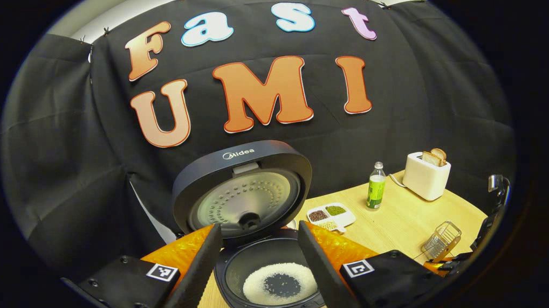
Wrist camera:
true distance the spot at pixel (253, 223) to the spot at pixel (336, 161): 0.535 meters
lens-to-spot at pixel (383, 149) distance: 0.703 meters
closest to lens, the spot at pixel (253, 223) or the spot at pixel (112, 100): the spot at pixel (253, 223)
true distance the spot at pixel (262, 204) to the spot at pixel (383, 149): 0.687 meters
